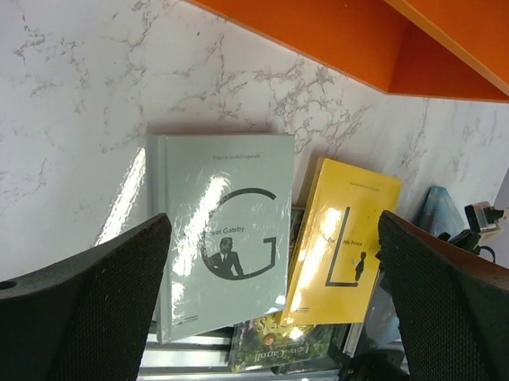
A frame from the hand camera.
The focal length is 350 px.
Trimming the image from the top edge downward, which of the yellow book located at <335, 267> or the light blue book located at <221, 186> stays visible longer?
a) the light blue book
b) the yellow book
b
If the robot finishes with the yellow book located at <335, 267> and moves on to the light blue book located at <221, 186>, is its sideways motion in the image to the left or right?
a) left
b) right
a
If a tool sits on the right side of the light blue book located at <221, 186> in the camera's view and pushes it sideways, will the light blue book located at <221, 186> move away from the gripper?
a) no
b) yes
b
If this photo were flipped upside down, would the light blue book located at <221, 186> appear above the yellow book located at <335, 267>?
a) yes
b) no
b
